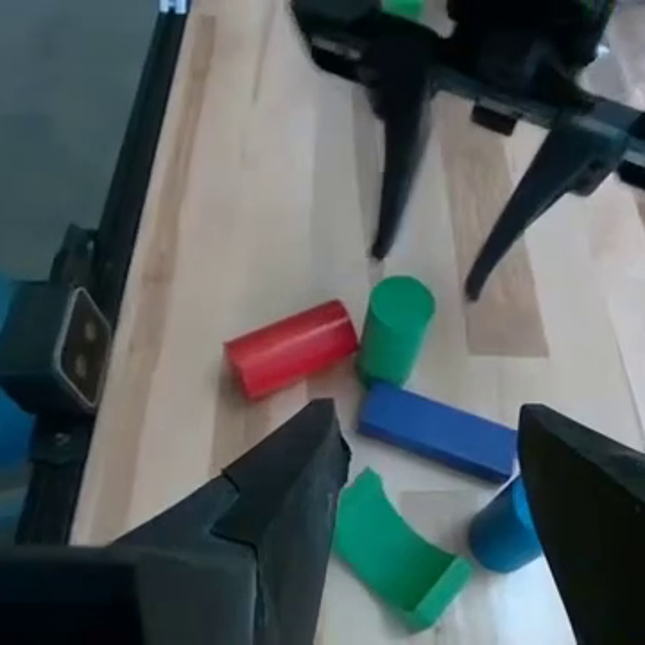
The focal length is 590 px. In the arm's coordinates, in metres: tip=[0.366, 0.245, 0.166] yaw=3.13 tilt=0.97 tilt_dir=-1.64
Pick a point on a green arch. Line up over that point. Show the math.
Green arch: pixel (396, 556)
Where the gripper would land: (371, 590)
Offset right in the picture ~ 0.011 m
Offset up in the picture ~ 0.013 m
Picture right, in the arm's axes = (cos(yaw), sin(yaw)) = (cos(3.13), sin(3.13)) = (-1.000, 0.012)
Picture up, in the arm's axes = (-sin(yaw), cos(yaw)) = (-0.012, -1.000)
Move = offset right * picture right + offset up * picture up = 0.011 * (-1.000, 0.012) + 0.013 * (-0.012, -1.000) = (-0.011, -0.013) m
New position = tip + move = (0.366, 0.245) + (-0.011, -0.013) = (0.355, 0.232) m
Length of the move = sqrt((-0.011)**2 + (-0.013)**2) = 0.017 m
Lined up before moving (within 0.02 m)? 0.017 < 0.02, so yes
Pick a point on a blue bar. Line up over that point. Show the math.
Blue bar: pixel (438, 430)
Where the gripper would land: (371, 590)
Offset right in the picture ~ 0.030 m
Offset up in the picture ~ 0.068 m
Picture right, in the arm's axes = (cos(yaw), sin(yaw)) = (cos(3.13), sin(3.13)) = (-1.000, 0.012)
Picture up, in the arm's axes = (-sin(yaw), cos(yaw)) = (-0.012, -1.000)
Move = offset right * picture right + offset up * picture up = 0.030 * (-1.000, 0.012) + 0.068 * (-0.012, -1.000) = (-0.031, -0.068) m
New position = tip + move = (0.366, 0.245) + (-0.031, -0.068) = (0.335, 0.177) m
Length of the move = sqrt((-0.031)**2 + (-0.068)**2) = 0.075 m
Lined up before moving (within 0.02 m)? 0.075 >= 0.02, so no
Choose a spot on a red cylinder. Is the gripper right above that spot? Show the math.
Red cylinder: pixel (289, 346)
Where the gripper would land: (371, 590)
Offset right in the picture ~ -0.041 m
Offset up in the picture ~ 0.101 m
Picture right, in the arm's axes = (cos(yaw), sin(yaw)) = (cos(3.13), sin(3.13)) = (-1.000, 0.012)
Picture up, in the arm's axes = (-sin(yaw), cos(yaw)) = (-0.012, -1.000)
Move = offset right * picture right + offset up * picture up = -0.041 * (-1.000, 0.012) + 0.101 * (-0.012, -1.000) = (0.040, -0.101) m
New position = tip + move = (0.366, 0.245) + (0.040, -0.101) = (0.406, 0.144) m
Length of the move = sqrt(0.040**2 + (-0.101)**2) = 0.109 m
Lined up (within 0.02 m)? 0.109 >= 0.02, so no
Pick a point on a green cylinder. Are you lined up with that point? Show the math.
Green cylinder: pixel (396, 328)
Where the gripper would land: (371, 590)
Offset right in the picture ~ 0.006 m
Offset up in the picture ~ 0.094 m
Picture right, in the arm's axes = (cos(yaw), sin(yaw)) = (cos(3.13), sin(3.13)) = (-1.000, 0.012)
Picture up, in the arm's axes = (-sin(yaw), cos(yaw)) = (-0.012, -1.000)
Move = offset right * picture right + offset up * picture up = 0.006 * (-1.000, 0.012) + 0.094 * (-0.012, -1.000) = (-0.007, -0.094) m
New position = tip + move = (0.366, 0.245) + (-0.007, -0.094) = (0.359, 0.151) m
Length of the move = sqrt((-0.007)**2 + (-0.094)**2) = 0.094 m
Lined up (within 0.02 m)? 0.094 >= 0.02, so no
